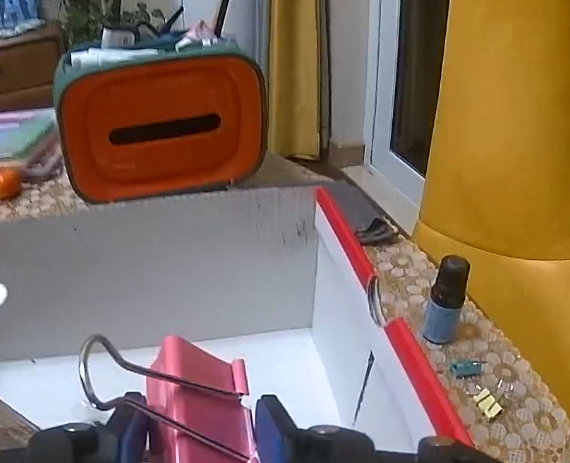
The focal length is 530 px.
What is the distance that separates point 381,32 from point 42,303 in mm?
1385

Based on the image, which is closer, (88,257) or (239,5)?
(88,257)

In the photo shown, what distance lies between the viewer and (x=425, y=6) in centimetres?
145.5

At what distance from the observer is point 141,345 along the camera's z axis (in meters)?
0.330

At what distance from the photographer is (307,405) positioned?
0.983 ft

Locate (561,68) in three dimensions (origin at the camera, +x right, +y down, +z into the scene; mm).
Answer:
(221, -130, 361)

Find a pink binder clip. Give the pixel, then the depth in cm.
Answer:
(199, 428), 12.2 cm

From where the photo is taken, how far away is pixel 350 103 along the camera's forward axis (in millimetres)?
1642

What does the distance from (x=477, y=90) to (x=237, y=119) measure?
214 millimetres

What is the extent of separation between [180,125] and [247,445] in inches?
14.71

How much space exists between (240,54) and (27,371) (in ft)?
1.022

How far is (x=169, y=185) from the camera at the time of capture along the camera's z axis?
47.9 centimetres

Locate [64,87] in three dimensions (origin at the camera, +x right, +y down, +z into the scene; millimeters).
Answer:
(-177, -123, 397)

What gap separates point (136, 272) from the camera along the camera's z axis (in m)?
0.302

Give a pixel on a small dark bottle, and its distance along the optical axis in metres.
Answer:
(444, 298), 0.331 metres

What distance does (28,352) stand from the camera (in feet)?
1.023

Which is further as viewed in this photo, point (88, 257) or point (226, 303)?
point (226, 303)

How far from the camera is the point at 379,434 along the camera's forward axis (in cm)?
22.5

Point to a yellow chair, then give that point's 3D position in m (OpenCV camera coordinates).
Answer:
(567, 195), at (0.233, -0.034, 0.388)

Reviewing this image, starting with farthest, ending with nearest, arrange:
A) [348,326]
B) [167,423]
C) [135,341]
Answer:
[135,341] > [348,326] > [167,423]
